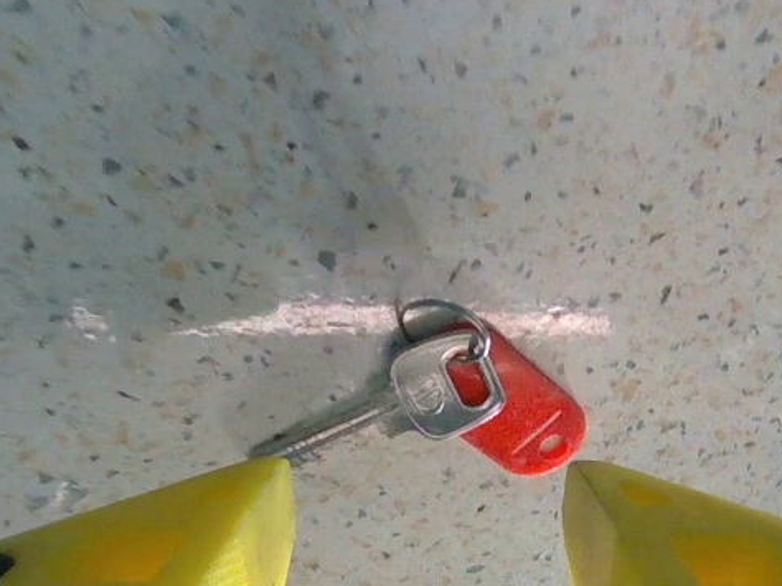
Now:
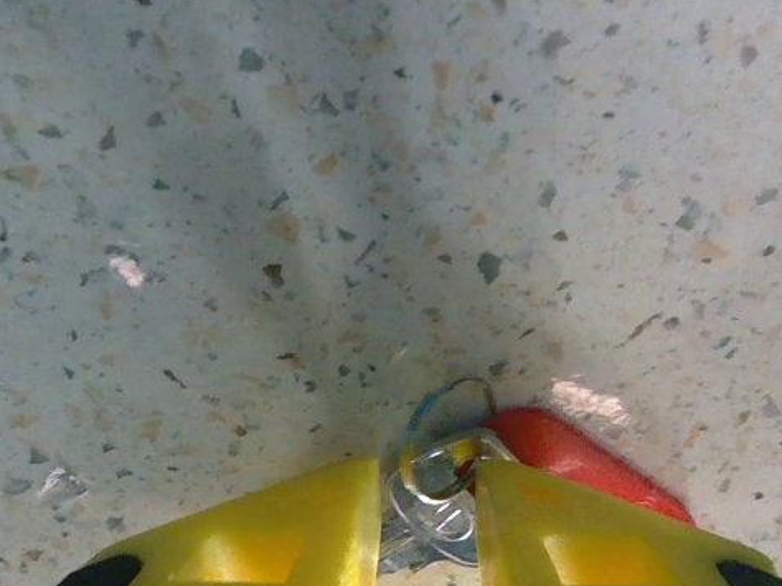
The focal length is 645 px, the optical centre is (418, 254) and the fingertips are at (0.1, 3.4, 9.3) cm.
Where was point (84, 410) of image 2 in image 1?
[69, 435]
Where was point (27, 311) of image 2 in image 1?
[6, 376]
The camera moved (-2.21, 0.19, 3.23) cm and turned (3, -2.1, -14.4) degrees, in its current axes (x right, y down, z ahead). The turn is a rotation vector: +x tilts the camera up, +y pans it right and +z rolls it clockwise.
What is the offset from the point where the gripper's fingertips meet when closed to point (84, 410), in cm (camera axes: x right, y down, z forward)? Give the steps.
Match in image 1: (69, 435)
Lens distortion: small
Corrected for the turn = (69, 435) rotated by (-3, 2.1, 14.4) degrees = (57, 378)
Parallax in y = 378 - 410 = -32 px
Pixels from centre = 378 - 254 = 124 px
Depth = (focal length * move down - pixels from centre * move ahead) / parallax = (645 * 0.19 - 124 * 3.23) / (-32) = (122.55 - 400.52) / (-32) = -277.97 / (-32) = 8.7 cm
Right of the camera = (x - centre x) * depth / focal length = (84 - 418) * 8.7 / 645 = -4.5 cm
Down from the camera = (y - centre y) * depth / focal length = (410 - 254) * 8.7 / 645 = 2.1 cm
Offset = (right, down, depth) - fingertips = (-4.5, 2.1, 8.7) - (0.1, 3.4, 9.3) = (-4.6, -1.3, -0.6) cm
Is that point where the fingertips would close? maybe
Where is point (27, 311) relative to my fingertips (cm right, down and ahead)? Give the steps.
Match in image 1: (6, 376)
Lens distortion: small, but the shift is too small to rely on once the turn is undone
Depth ≈ 8.1 cm
Right of the camera = (x - centre x) * depth / focal length = (27 - 418) * 8.1 / 645 = -4.9 cm
Down from the camera = (y - centre y) * depth / focal length = (311 - 254) * 8.1 / 645 = 0.7 cm
Offset = (right, down, depth) - fingertips = (-4.9, 0.7, 8.1) - (0.1, 3.4, 9.3) = (-5.0, -2.7, -1.2) cm
Is that point where the fingertips would close? no
